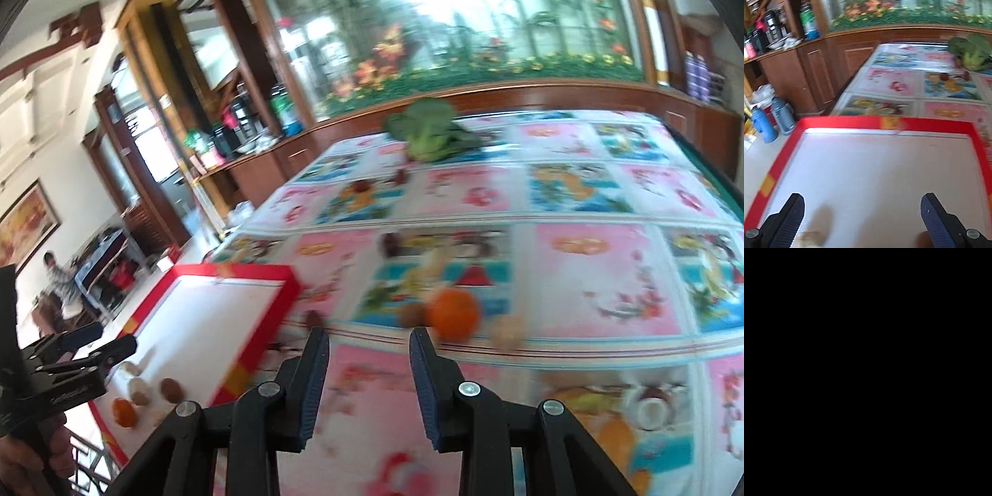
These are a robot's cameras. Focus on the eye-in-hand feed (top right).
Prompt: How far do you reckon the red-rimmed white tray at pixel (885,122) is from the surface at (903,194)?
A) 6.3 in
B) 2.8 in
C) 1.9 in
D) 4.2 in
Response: D

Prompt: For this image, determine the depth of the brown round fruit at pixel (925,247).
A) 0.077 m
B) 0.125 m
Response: B

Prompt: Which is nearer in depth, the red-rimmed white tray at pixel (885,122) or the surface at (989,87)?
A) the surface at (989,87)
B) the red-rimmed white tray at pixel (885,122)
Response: B

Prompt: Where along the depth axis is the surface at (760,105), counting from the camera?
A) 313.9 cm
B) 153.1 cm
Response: B

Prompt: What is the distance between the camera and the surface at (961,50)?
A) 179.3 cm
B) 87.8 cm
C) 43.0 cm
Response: C

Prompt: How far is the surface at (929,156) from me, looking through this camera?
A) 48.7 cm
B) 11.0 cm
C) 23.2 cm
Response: C

